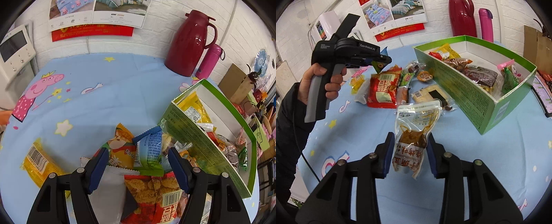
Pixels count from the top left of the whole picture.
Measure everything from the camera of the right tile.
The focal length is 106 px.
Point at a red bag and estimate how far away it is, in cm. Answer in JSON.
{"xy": [383, 91], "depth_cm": 21.8}
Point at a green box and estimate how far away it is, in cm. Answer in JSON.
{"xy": [462, 89], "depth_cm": 13.8}
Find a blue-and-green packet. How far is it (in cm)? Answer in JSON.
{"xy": [379, 65], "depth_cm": 22.3}
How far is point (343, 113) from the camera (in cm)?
28.8
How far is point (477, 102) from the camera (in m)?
0.113
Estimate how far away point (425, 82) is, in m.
0.255
